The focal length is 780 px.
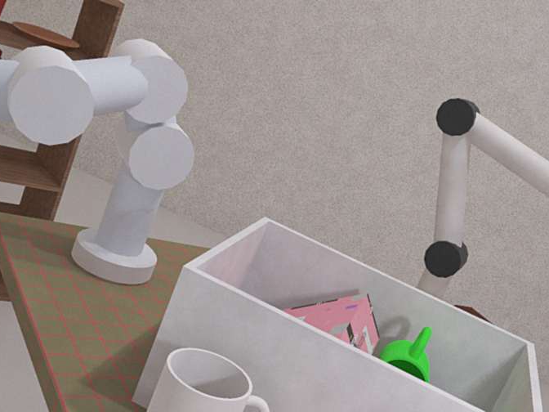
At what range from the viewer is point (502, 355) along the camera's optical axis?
103.1cm

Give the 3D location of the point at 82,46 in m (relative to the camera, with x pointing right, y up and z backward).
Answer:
(-0.586, 0.486, -2.371)

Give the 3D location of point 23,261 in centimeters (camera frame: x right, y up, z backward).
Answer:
(-34.7, -7.6, -107.7)

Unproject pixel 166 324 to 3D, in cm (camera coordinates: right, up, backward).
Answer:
(-11.6, -12.7, -83.4)

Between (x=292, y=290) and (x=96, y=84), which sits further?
(x=292, y=290)

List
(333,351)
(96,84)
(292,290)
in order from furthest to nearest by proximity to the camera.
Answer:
1. (292,290)
2. (96,84)
3. (333,351)

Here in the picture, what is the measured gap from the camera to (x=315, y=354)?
2.600 ft

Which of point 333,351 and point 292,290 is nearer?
point 333,351

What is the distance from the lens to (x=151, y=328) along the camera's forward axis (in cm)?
103.7

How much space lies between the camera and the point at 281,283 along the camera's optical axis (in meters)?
1.100

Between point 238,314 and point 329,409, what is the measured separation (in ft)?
0.442

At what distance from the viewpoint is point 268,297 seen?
1109 mm

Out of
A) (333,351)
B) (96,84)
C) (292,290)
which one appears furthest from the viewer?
(292,290)

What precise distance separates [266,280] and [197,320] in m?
0.292

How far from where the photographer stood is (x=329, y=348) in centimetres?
78.7

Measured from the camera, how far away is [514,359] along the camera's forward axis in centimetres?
102.7

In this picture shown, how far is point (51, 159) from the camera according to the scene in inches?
95.46

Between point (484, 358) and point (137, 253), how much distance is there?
1.679 feet

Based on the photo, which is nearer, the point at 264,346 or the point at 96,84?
the point at 264,346

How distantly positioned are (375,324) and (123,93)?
1.461ft

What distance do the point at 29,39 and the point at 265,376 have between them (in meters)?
1.696

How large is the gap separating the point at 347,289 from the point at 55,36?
1.616 metres

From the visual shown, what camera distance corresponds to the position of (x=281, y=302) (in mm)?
1105
